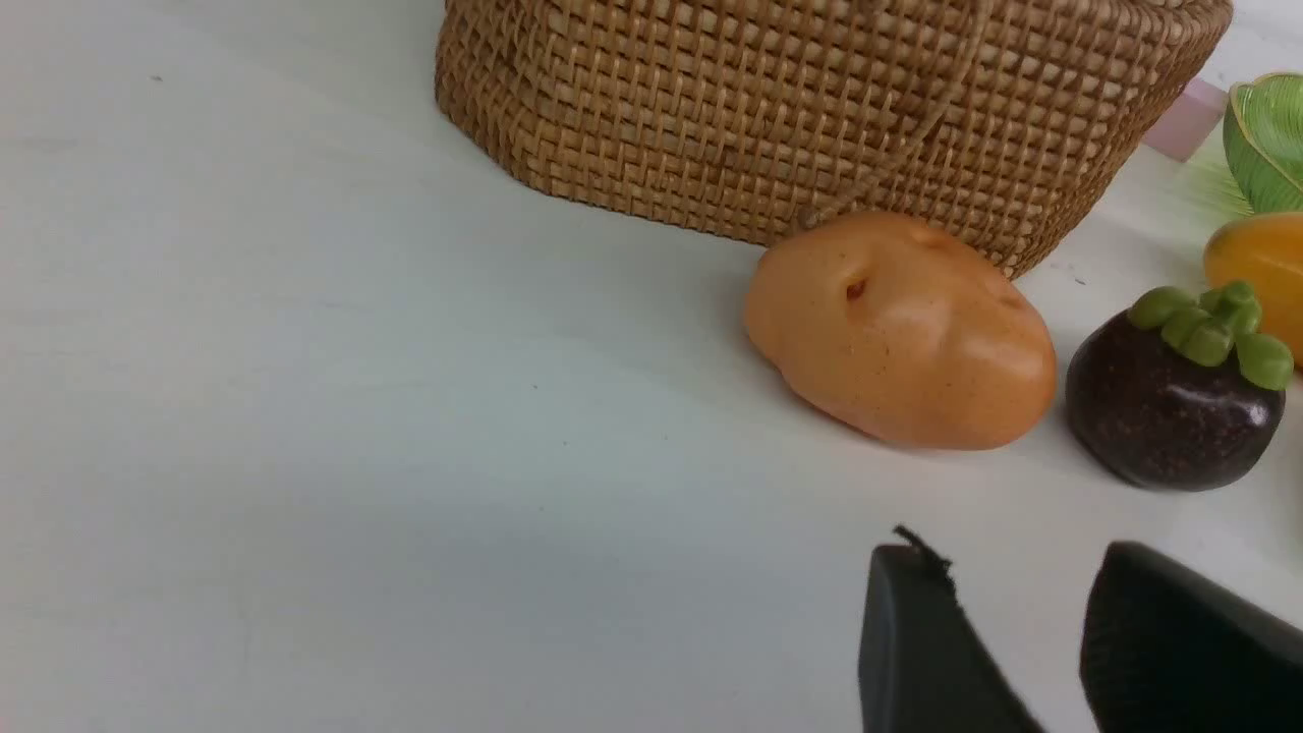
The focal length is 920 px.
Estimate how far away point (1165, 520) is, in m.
0.325
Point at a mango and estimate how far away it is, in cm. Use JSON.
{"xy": [1262, 265], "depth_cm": 38.4}
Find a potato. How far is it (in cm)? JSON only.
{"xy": [901, 337], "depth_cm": 24.6}
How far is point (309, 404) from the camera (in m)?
0.235
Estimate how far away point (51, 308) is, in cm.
22.9
